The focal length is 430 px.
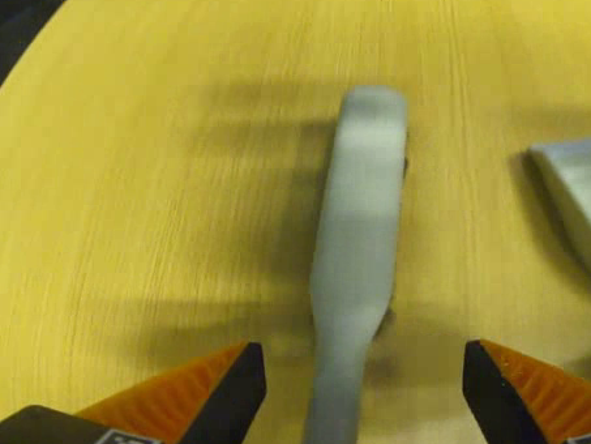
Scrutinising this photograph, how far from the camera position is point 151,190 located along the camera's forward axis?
0.26 meters

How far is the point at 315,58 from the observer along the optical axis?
0.28 meters

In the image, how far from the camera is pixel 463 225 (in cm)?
22.1

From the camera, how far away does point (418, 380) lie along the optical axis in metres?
0.19

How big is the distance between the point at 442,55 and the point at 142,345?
0.969ft

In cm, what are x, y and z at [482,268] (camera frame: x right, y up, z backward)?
(10.0, -3.1, -21.0)

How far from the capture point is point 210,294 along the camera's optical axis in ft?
0.74

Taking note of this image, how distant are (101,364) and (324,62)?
10.84 inches

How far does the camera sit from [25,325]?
236 mm

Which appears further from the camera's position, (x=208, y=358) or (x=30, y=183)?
(x=30, y=183)

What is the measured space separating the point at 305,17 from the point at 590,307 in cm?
31.7

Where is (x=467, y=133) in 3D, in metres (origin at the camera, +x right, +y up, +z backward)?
(0.108, 0.061, -0.240)

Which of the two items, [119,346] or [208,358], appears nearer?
[208,358]

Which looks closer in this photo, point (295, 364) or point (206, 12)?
point (295, 364)

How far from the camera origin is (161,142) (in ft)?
0.90

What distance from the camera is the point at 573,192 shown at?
20.0cm

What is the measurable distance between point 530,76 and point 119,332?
1.091ft

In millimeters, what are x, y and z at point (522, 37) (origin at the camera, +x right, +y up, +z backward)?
(175, 160, -259)

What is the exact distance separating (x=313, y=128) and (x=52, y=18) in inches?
15.53

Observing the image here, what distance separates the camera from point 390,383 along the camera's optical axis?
196 mm

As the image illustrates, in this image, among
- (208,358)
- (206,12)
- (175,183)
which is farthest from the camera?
(206,12)

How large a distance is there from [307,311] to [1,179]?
0.917ft

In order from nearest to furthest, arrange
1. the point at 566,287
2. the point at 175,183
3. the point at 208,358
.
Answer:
the point at 208,358, the point at 566,287, the point at 175,183
